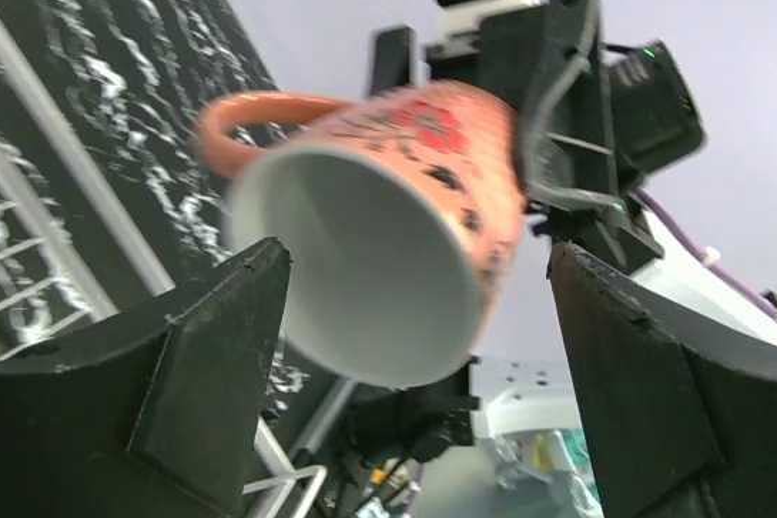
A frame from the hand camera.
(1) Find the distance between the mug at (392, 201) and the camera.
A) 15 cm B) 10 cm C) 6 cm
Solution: A
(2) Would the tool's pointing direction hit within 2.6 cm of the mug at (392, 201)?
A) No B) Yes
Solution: B
